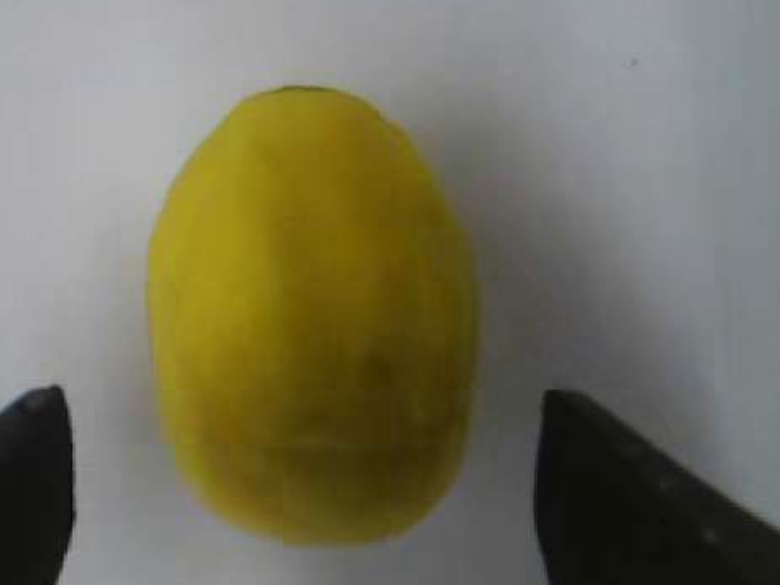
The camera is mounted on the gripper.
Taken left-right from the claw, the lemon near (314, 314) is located 0.1 cm right.
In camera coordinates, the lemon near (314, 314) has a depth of 10.3 cm.
